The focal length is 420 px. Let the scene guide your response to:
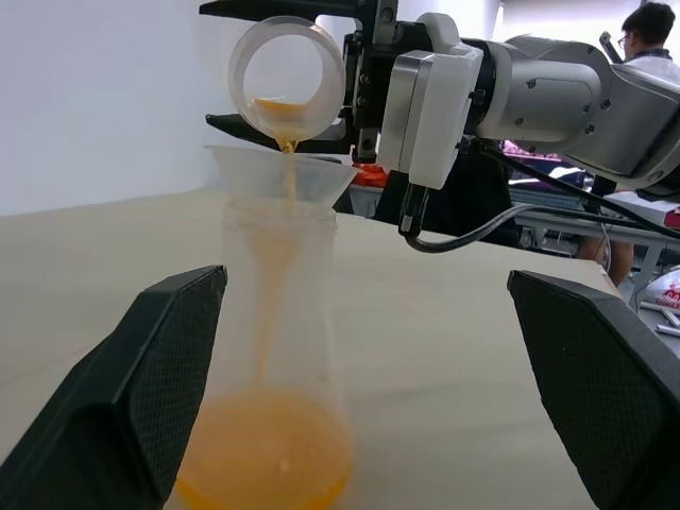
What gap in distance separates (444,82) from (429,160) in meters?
0.029

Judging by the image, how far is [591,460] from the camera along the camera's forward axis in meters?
0.069

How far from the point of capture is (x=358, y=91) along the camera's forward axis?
0.609 ft

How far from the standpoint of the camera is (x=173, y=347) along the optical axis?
0.230 ft

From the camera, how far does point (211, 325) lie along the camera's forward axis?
92 mm

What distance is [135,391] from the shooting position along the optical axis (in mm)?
58

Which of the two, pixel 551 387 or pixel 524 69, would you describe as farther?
pixel 524 69

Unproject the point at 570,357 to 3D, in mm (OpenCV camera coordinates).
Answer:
(42, 18, 75)

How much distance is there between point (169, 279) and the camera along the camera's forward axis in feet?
0.280

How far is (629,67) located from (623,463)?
0.235 metres

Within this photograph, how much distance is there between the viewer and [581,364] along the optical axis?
0.236 feet

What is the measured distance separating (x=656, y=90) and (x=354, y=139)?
0.524 feet

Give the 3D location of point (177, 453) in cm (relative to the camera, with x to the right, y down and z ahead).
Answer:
(-2.8, 3.4, 7.1)

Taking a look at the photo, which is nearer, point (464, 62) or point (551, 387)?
point (551, 387)

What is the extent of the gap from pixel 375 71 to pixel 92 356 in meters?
0.162

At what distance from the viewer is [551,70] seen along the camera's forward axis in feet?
0.663

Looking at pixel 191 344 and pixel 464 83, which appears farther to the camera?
pixel 464 83
